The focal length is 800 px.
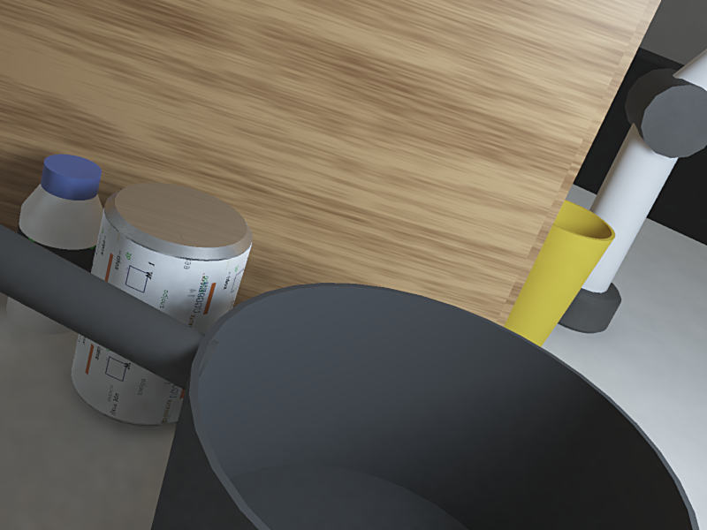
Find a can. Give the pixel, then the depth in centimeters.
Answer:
(168,271), 37.2 centimeters

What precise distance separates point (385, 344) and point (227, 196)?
0.471 feet

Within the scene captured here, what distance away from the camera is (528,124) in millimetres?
456

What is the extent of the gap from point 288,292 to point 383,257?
0.148m

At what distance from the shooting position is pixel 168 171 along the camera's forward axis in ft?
1.542

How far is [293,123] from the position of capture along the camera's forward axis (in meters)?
0.456

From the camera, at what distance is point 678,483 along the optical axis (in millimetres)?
321

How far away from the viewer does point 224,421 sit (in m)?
0.369

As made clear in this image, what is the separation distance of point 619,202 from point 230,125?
34.8 cm

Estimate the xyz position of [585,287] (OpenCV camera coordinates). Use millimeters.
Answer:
(198, 19, 685)

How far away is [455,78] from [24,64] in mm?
238

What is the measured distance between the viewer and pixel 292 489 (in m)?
0.409

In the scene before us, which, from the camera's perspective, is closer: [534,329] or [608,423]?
[608,423]

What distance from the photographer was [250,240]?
0.404 meters

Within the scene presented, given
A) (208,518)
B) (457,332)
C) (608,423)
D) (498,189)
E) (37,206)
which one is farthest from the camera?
(498,189)

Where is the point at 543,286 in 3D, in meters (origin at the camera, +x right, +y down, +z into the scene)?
(0.140, 0.016, 0.592)

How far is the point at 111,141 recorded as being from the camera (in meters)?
0.462

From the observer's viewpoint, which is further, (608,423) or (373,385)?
(373,385)
